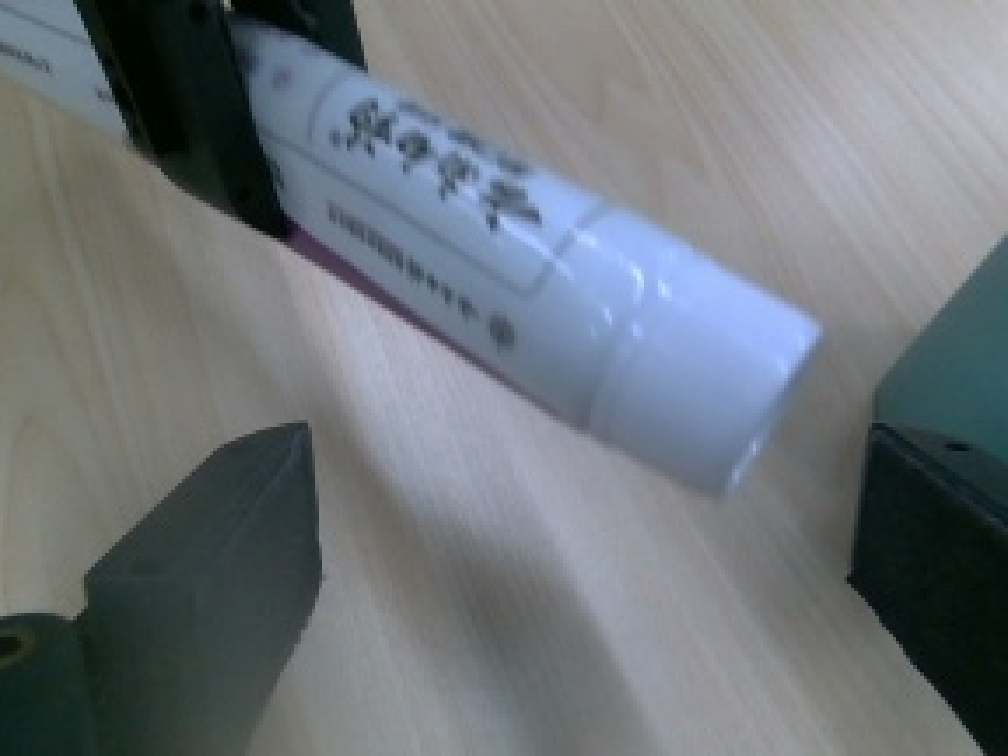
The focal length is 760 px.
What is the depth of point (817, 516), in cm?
18.1
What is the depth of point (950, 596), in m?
0.082
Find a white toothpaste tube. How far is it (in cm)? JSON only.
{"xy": [642, 341], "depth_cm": 9.3}
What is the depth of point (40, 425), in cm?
16.5
